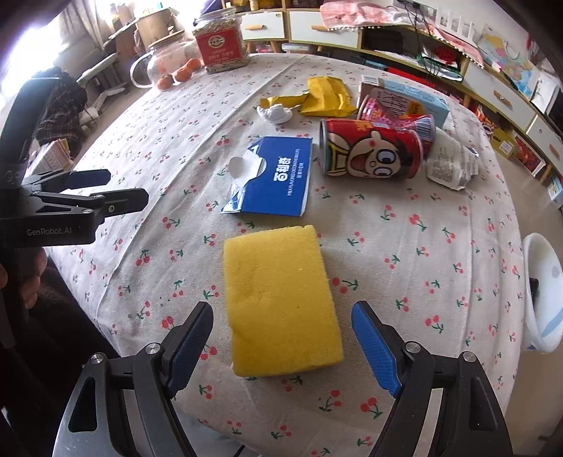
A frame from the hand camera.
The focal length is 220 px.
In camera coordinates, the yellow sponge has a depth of 0.11 m.
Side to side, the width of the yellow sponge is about 0.06 m.
